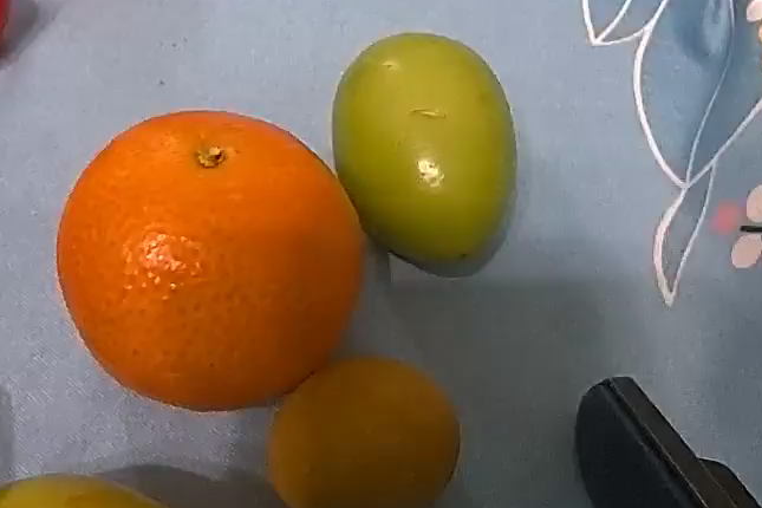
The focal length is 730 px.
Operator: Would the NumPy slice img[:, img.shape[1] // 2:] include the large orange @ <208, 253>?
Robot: No.
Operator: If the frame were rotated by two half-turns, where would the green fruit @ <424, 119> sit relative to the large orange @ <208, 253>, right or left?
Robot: Right.
